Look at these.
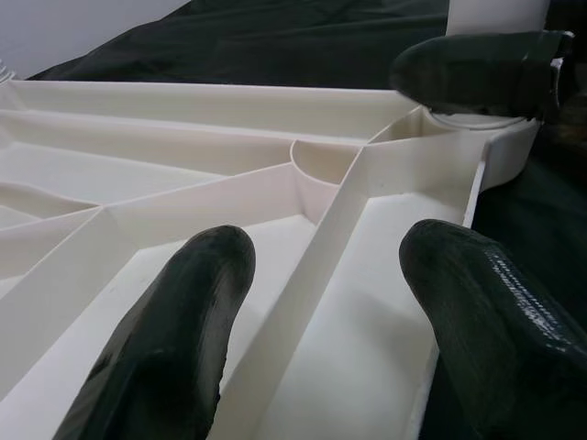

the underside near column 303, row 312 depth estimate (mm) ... 140
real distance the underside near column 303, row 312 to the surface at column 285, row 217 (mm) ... 64
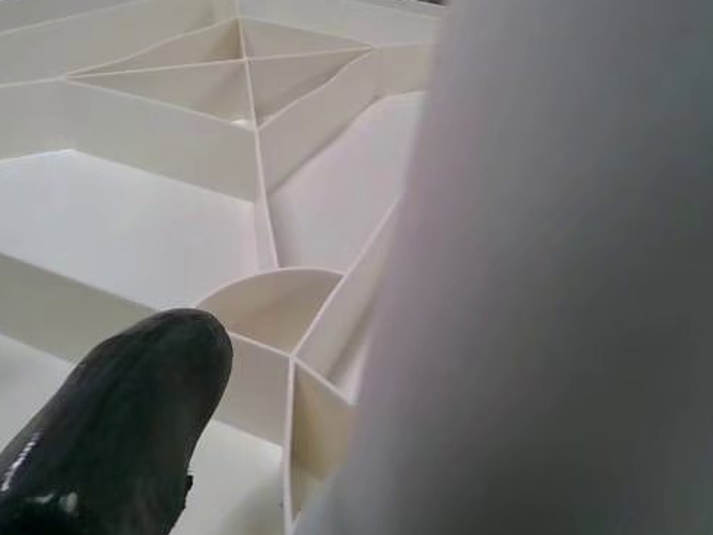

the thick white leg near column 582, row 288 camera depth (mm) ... 43
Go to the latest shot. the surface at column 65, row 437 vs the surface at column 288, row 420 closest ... surface at column 65, row 437
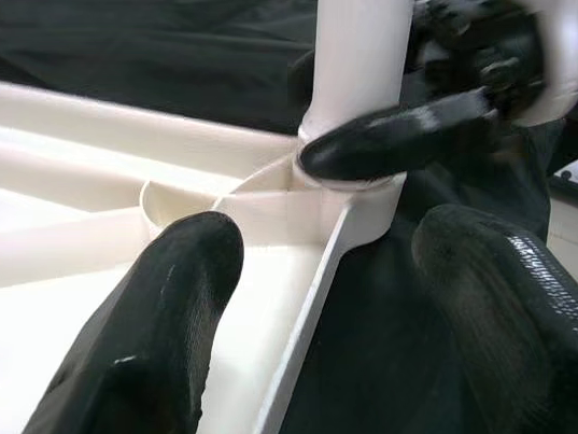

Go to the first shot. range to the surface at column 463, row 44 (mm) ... 138
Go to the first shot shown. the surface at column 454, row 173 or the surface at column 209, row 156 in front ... surface at column 454, row 173
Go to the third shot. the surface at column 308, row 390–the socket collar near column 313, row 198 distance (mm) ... 79
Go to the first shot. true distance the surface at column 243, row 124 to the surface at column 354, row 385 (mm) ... 165
